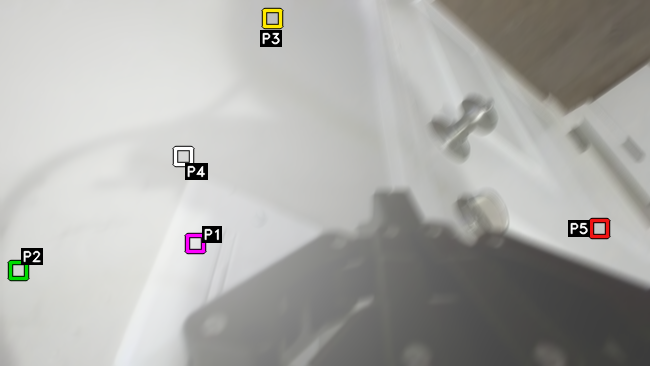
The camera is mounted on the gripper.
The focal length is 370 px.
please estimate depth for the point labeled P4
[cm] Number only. 19.5
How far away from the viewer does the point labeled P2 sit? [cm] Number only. 12.4
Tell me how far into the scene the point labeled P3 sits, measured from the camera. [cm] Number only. 37.1
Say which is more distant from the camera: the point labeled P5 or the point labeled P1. point labeled P5
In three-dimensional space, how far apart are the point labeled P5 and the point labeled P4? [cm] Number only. 81.8
